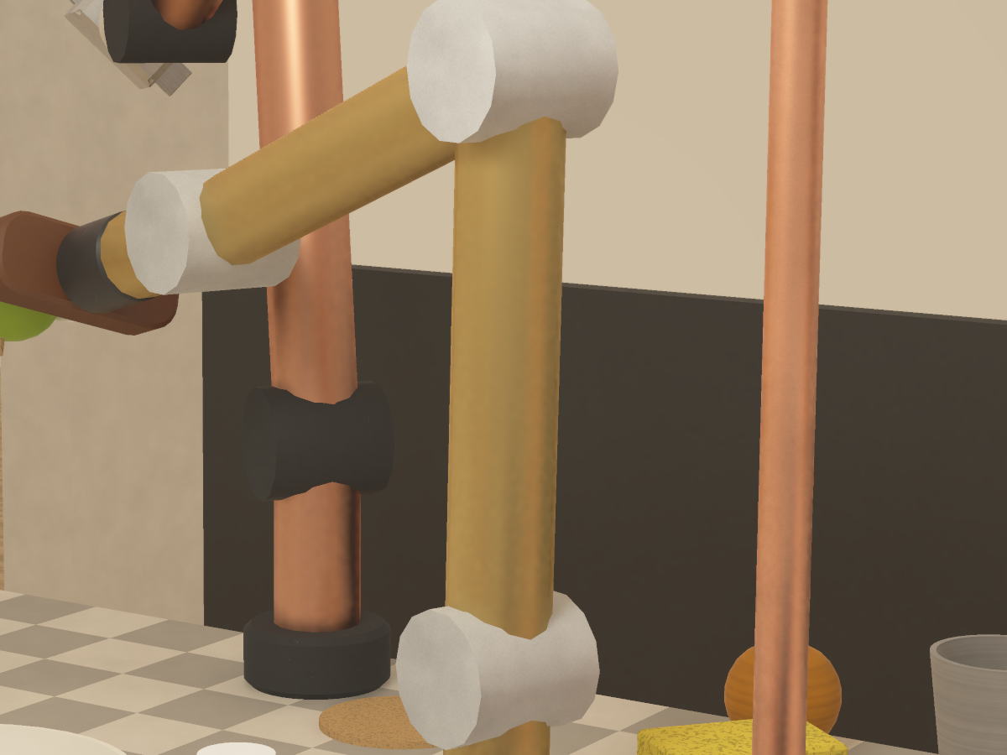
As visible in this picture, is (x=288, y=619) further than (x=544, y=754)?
Yes

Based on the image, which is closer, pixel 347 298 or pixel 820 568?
pixel 347 298

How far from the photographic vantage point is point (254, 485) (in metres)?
1.52

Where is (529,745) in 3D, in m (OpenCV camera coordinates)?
(0.011, 0.163, 1.211)

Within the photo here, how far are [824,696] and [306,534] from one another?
304 millimetres

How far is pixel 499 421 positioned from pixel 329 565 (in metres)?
0.35

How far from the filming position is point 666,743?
4.334ft

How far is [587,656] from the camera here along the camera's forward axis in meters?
1.22

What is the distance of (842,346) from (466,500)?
1.918 feet

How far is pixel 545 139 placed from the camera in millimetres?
1166

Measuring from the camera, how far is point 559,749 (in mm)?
1420

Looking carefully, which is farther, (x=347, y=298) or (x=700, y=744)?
(x=347, y=298)

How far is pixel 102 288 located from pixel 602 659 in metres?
0.55

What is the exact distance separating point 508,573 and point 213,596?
86.0cm

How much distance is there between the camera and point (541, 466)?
1.19m

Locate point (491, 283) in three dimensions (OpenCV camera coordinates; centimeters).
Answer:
(-0.5, -4.0, 117.2)

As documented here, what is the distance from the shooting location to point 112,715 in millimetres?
1473

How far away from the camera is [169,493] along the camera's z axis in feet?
13.50

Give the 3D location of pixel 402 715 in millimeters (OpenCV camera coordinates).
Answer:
(-54, 181, 1465)

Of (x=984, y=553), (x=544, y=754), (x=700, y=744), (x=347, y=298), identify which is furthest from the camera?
(x=984, y=553)

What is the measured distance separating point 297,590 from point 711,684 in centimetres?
39.5

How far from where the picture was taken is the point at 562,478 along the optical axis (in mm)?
1848

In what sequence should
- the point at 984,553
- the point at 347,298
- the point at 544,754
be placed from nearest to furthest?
the point at 544,754
the point at 347,298
the point at 984,553
